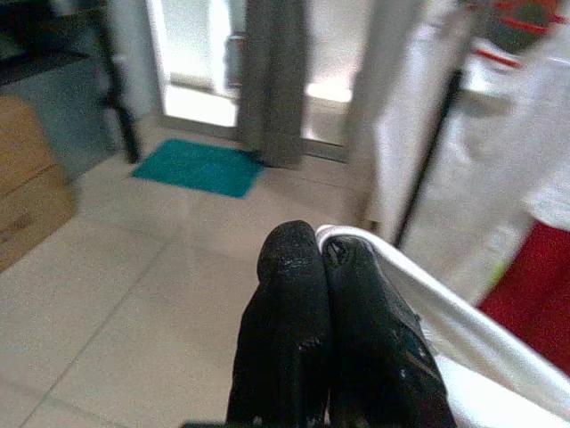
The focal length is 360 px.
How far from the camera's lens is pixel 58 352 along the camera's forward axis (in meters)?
0.891

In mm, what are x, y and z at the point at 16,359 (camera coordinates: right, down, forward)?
(-652, 350, 870)

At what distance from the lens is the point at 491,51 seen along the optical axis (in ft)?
1.729

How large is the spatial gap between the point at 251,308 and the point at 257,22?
133.6 centimetres

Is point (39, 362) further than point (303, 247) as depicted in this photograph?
Yes

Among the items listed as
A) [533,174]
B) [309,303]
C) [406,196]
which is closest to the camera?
[309,303]

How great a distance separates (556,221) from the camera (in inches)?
18.78

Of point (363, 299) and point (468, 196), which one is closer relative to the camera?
point (363, 299)

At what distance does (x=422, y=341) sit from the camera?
2.32 inches

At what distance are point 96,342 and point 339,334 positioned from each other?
1.034 meters

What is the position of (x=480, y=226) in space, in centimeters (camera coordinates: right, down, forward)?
(31.9, 2.0, 60.3)

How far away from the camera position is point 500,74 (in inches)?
20.43

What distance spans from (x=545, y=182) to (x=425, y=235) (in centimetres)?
25.3

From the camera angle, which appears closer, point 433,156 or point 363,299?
point 363,299

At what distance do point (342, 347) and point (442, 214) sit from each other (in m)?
0.658

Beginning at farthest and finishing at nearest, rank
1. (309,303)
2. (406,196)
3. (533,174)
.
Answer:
(406,196) > (533,174) > (309,303)

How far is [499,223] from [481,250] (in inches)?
2.56

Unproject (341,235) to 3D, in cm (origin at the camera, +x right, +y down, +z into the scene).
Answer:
(1.3, 0.5, 8.8)

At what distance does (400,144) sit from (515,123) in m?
0.198

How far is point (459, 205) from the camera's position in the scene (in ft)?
2.056

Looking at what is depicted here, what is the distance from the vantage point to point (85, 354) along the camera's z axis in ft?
2.933

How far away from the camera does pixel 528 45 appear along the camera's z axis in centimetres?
48.2

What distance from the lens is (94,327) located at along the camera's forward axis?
94.9 cm
